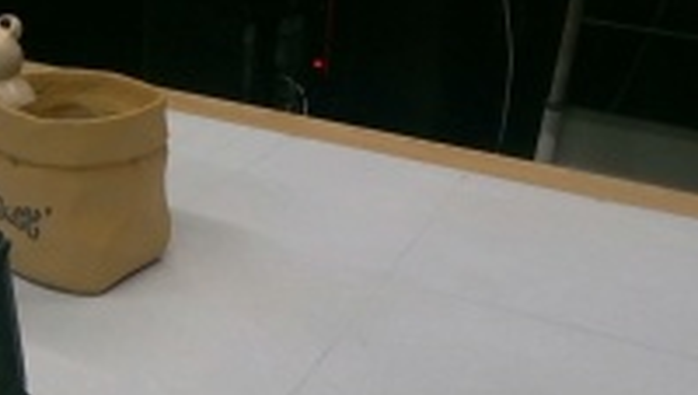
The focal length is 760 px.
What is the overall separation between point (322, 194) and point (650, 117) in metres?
1.51

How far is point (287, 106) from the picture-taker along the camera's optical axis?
2.10m

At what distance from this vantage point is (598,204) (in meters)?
0.46

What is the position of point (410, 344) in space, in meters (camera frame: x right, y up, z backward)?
(0.024, -0.059, -0.303)

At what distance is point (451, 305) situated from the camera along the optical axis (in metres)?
0.33

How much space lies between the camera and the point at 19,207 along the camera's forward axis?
303mm

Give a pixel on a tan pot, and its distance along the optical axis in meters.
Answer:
(71, 183), 0.294 meters

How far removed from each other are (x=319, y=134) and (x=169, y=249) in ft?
0.77

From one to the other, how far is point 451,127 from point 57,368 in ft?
5.25

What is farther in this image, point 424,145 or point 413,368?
point 424,145

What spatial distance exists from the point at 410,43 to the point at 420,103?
0.14 meters

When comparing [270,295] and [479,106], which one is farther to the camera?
[479,106]

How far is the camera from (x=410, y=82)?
1.79 meters

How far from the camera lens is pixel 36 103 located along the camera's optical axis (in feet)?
1.07

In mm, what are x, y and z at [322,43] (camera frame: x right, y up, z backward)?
(-74, 428, -2146)

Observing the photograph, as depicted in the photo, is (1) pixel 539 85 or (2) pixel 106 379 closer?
(2) pixel 106 379

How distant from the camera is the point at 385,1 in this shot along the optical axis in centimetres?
184.8

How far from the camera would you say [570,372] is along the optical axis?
0.29m
